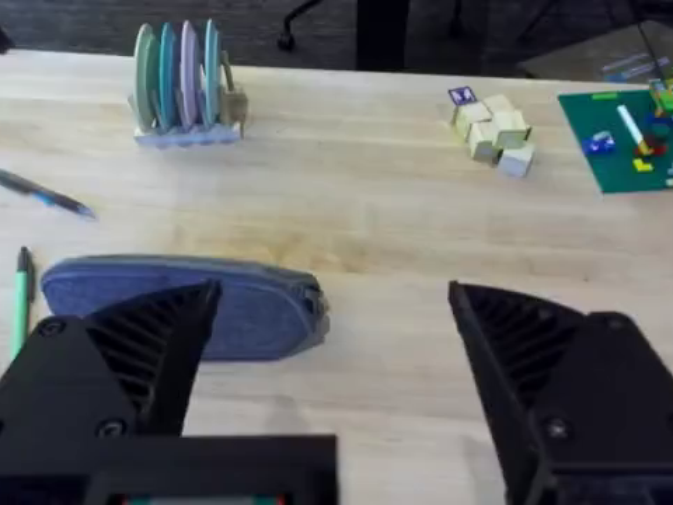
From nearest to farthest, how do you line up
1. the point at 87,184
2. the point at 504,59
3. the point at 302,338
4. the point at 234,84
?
the point at 302,338, the point at 87,184, the point at 234,84, the point at 504,59

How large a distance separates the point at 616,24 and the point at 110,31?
2.157 metres

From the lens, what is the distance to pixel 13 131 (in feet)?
2.061

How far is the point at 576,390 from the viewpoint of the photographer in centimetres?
11.8

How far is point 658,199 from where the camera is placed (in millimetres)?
570

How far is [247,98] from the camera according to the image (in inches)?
25.94

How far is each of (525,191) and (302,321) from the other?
1.000ft

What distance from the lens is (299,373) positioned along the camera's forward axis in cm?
46.3

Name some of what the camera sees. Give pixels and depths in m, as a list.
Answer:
- bag [251,316]: 0.431 m
- green pen [20,298]: 0.494 m

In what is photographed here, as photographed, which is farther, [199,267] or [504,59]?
[504,59]

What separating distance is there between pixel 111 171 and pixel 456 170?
15.76 inches

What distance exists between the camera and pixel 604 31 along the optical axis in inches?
83.94

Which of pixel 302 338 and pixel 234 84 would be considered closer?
pixel 302 338

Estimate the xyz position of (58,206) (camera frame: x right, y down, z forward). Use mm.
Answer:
(-309, -51, 564)

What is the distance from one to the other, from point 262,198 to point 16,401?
0.465 meters

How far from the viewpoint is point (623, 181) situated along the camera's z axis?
58.1 centimetres

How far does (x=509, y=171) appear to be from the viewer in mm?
586

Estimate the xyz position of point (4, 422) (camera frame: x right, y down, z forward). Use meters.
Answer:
(-0.071, 0.037, 0.110)
